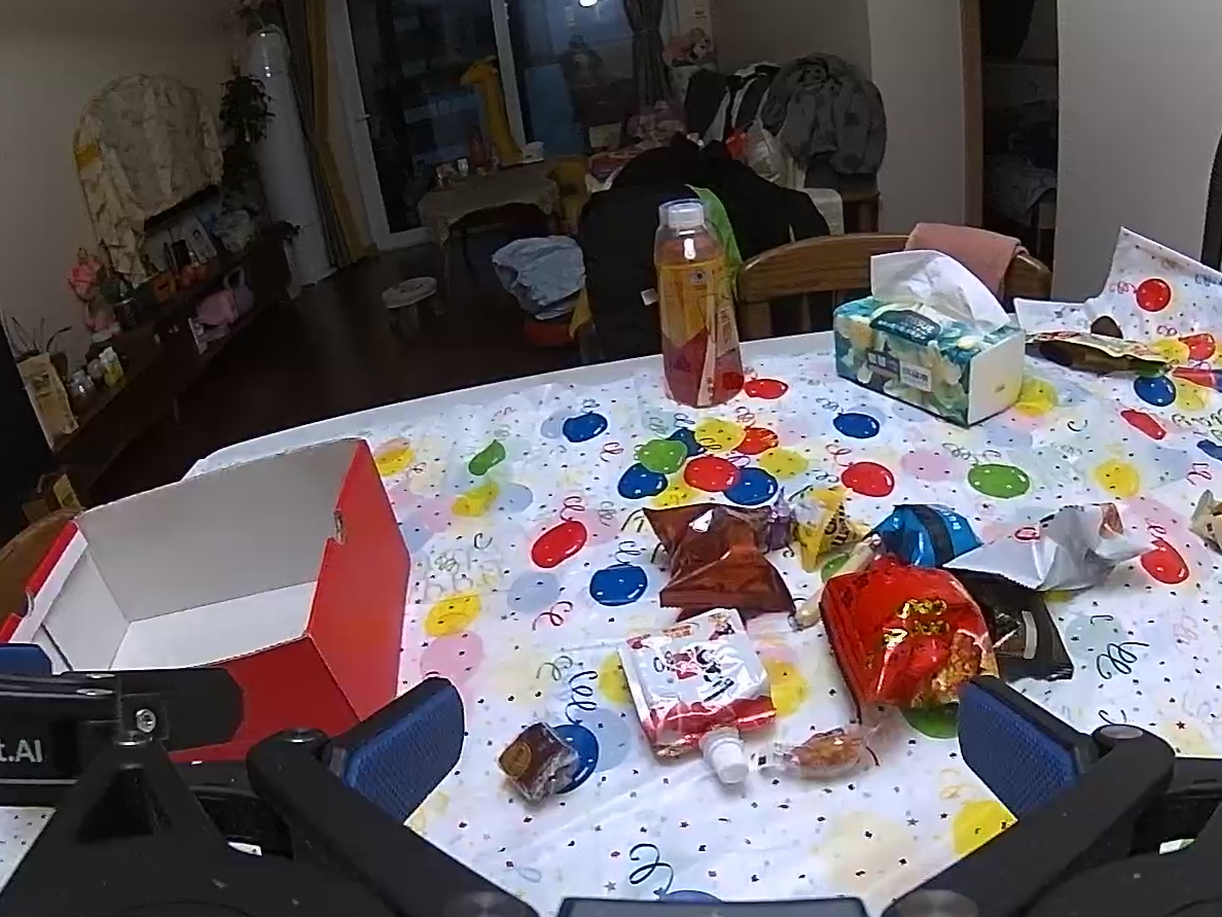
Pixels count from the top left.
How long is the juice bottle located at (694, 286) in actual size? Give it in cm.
18 cm
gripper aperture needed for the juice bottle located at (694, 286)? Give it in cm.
6 cm
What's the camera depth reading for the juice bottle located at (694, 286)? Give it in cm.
64 cm
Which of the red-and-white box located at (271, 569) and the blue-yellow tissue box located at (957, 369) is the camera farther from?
the blue-yellow tissue box
